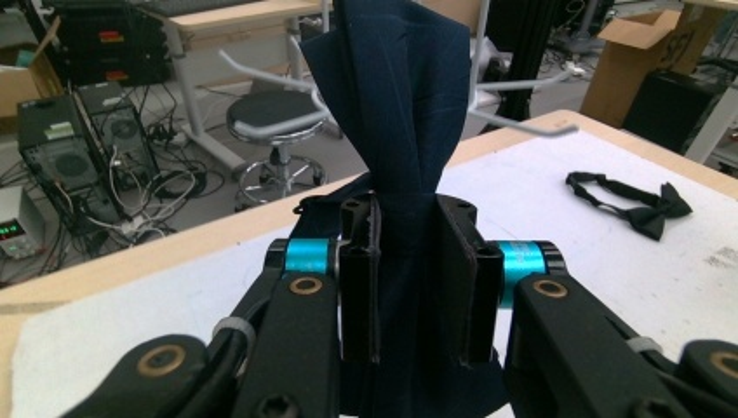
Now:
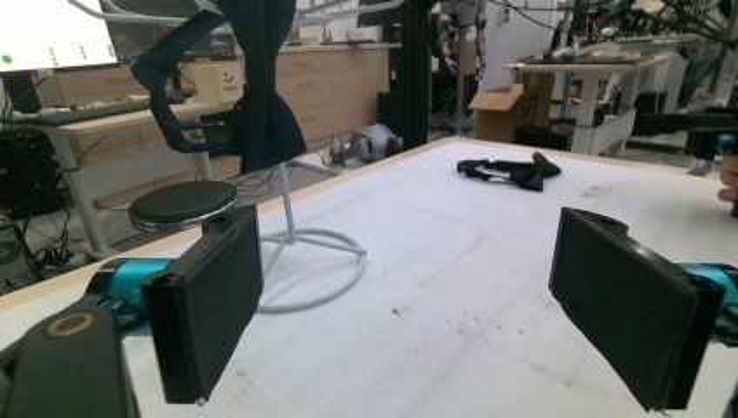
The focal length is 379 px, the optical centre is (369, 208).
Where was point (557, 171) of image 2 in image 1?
[686, 212]
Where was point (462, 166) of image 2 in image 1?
[572, 178]
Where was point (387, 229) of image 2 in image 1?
hidden
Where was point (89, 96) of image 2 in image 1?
out of view
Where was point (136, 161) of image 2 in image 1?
[234, 51]
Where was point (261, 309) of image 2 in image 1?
hidden
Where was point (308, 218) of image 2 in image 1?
hidden
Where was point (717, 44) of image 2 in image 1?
out of view
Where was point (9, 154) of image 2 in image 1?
[125, 22]
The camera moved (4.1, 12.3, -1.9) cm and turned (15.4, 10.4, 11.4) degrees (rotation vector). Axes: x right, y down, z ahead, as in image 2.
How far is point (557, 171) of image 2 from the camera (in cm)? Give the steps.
Same point in image 1: (686, 212)
Lens distortion: small
Without the rotation = (686, 212) rotated by (-15.4, -10.4, -11.4) degrees = (593, 258)
Disparity in y = 258 - 171 = 87 px
Pixels from centre = 258 - 208 = 50 px
Depth = (focal length × move down - pixels from centre × move ahead) / disparity = (379 × 12.3 - 50 × (-1.9)) / 87 = (4661.7 - (-95)) / 87 = 4756.7 / 87 = 54.7 cm
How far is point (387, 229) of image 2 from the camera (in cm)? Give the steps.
Same point in image 1: hidden, so can't triangulate
Depth by eye ≈ 41.3 cm
